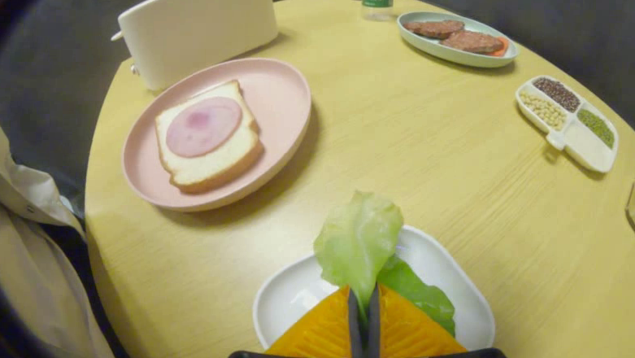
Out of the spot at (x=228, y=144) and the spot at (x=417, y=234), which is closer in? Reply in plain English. When the spot at (x=228, y=144) and the spot at (x=417, y=234) are compared by distance to the camera, the closer is the spot at (x=417, y=234).
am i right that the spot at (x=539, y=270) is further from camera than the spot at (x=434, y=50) no
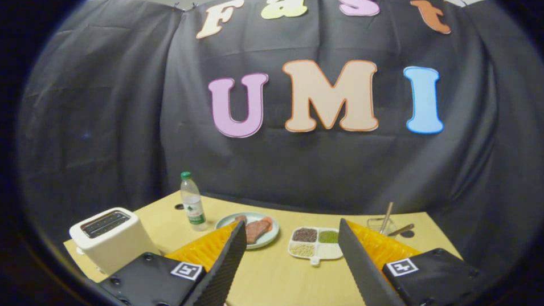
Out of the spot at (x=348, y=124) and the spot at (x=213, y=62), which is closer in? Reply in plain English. When the spot at (x=348, y=124) and the spot at (x=213, y=62) are compared by distance to the camera, the closer is the spot at (x=348, y=124).
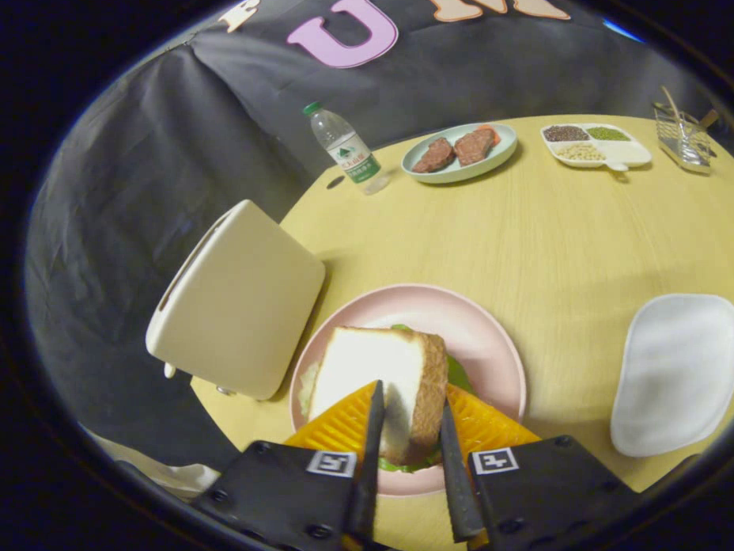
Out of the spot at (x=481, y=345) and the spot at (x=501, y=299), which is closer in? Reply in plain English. When the spot at (x=481, y=345) and the spot at (x=501, y=299) are compared by distance to the camera, the closer is the spot at (x=481, y=345).
